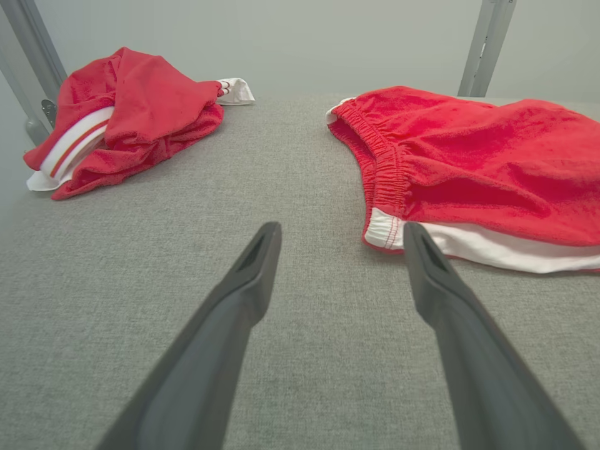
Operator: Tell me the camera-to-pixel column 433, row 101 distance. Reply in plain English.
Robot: 31.1 centimeters or so.
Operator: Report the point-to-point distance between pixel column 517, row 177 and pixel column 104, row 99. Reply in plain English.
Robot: My estimate is 35.8 centimeters.
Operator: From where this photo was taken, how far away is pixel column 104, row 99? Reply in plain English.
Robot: It's about 29.3 centimeters away.
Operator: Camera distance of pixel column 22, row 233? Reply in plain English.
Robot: Approximately 25.7 centimeters.
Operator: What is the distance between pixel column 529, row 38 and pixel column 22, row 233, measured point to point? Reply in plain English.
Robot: About 95.1 centimeters, straight-line.
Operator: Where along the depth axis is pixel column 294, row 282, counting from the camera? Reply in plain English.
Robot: Around 20.0 centimeters.
